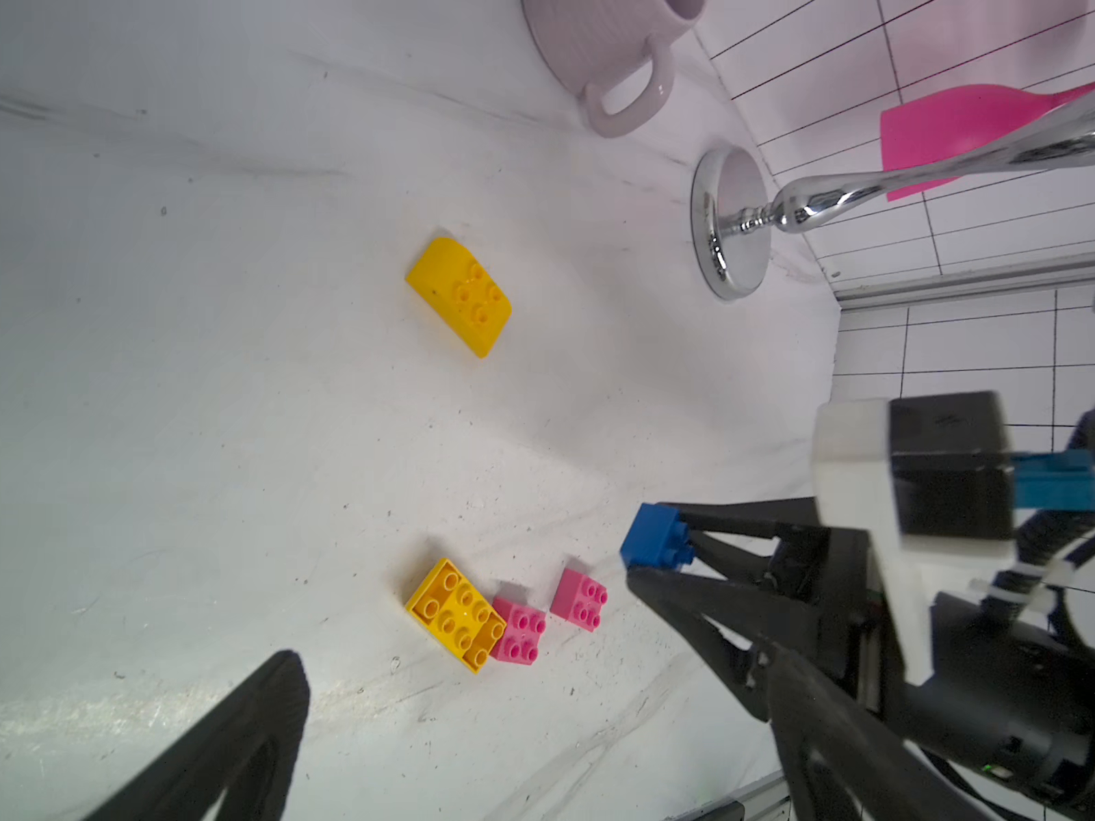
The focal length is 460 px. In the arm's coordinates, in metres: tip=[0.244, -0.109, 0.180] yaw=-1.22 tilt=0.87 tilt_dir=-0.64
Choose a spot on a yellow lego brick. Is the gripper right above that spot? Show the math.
Yellow lego brick: at (447, 278)
Spot straight below the gripper: (274, 521)
Error right in the picture ≈ 0.085 m
Error up in the picture ≈ 0.116 m
Picture right, in the arm's axes = (cos(yaw), sin(yaw)) = (cos(-1.22), sin(-1.22)) = (0.344, -0.939)
Picture up, in the arm's axes = (-sin(yaw), cos(yaw)) = (0.939, 0.344)
Move = error right · picture right + error up · picture up = 0.085 · (0.344, -0.939) + 0.116 · (0.939, 0.344) = (0.138, -0.040) m
Goal = tip + move = (0.244, -0.109) + (0.138, -0.040) = (0.382, -0.149) m
Length of the move = √(0.138² + (-0.040)²) = 0.144 m
Lined up (within 0.02 m)? 0.144 ≥ 0.02, so no
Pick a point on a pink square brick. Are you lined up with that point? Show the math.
Pink square brick: at (580, 600)
Spot straight below the gripper: (274, 521)
Error right in the picture ≈ 0.196 m
Error up in the picture ≈ -0.086 m
Picture right, in the arm's axes = (cos(yaw), sin(yaw)) = (cos(-1.22), sin(-1.22)) = (0.344, -0.939)
Picture up, in the arm's axes = (-sin(yaw), cos(yaw)) = (0.939, 0.344)
Move = error right · picture right + error up · picture up = 0.196 · (0.344, -0.939) + (-0.086) · (0.939, 0.344) = (-0.013, -0.214) m
Goal = tip + move = (0.244, -0.109) + (-0.013, -0.214) = (0.231, -0.323) m
Length of the move = √((-0.013)² + (-0.214)²) = 0.214 m
Lined up (within 0.02 m)? 0.214 ≥ 0.02, so no
